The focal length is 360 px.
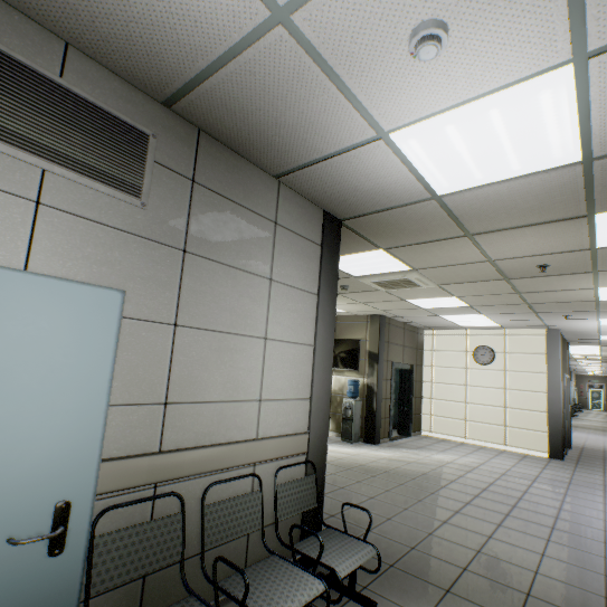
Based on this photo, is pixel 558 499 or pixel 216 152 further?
pixel 558 499

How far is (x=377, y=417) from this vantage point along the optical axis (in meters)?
8.97

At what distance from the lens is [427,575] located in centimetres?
317

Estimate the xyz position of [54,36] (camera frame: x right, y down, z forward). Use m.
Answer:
(-1.26, -1.34, 1.81)

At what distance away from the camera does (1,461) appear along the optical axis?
4.50ft

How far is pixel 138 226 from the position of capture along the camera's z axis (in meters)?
2.09

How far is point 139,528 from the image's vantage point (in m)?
1.86

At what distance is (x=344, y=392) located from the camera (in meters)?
9.61

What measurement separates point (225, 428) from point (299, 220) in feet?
6.19

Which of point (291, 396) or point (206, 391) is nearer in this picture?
point (206, 391)

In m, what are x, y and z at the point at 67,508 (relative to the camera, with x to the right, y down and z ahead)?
(-1.04, 0.90, 1.51)

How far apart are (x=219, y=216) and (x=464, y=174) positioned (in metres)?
1.87

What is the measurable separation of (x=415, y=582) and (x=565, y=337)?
10590 millimetres

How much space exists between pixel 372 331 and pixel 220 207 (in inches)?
290

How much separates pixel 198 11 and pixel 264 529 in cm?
327

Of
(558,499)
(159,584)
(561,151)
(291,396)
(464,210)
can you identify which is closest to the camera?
(159,584)

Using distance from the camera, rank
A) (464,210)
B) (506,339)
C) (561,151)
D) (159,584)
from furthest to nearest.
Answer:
(506,339) → (464,210) → (561,151) → (159,584)

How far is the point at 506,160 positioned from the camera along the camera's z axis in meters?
2.59

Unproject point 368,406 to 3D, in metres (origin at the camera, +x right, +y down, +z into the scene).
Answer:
(1.63, 2.63, 9.08)

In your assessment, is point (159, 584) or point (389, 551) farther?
point (389, 551)

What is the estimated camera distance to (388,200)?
3.28m

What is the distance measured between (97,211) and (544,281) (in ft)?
19.1

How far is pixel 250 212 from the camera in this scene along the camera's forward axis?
281 centimetres
